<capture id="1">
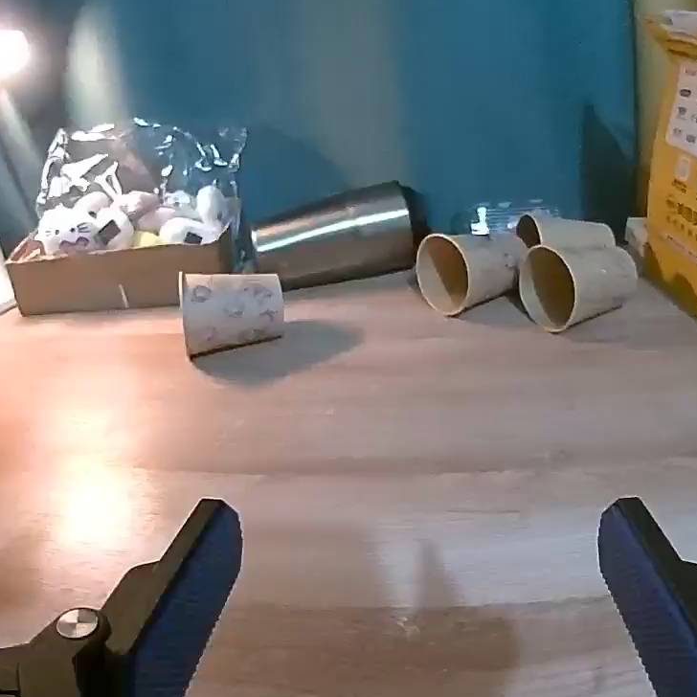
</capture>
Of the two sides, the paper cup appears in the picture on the right.
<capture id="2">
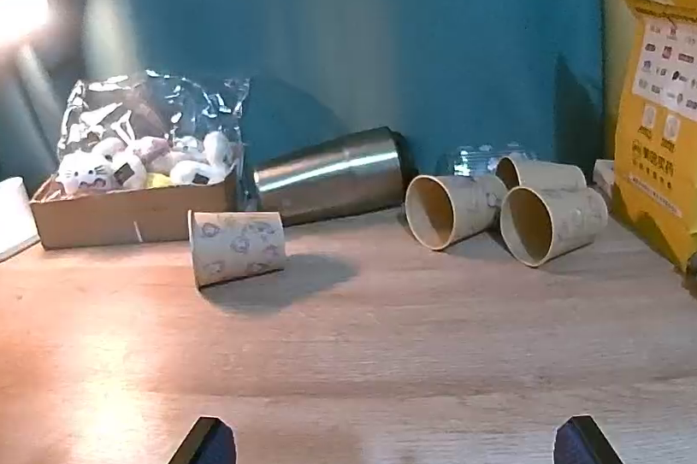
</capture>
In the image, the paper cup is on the right.
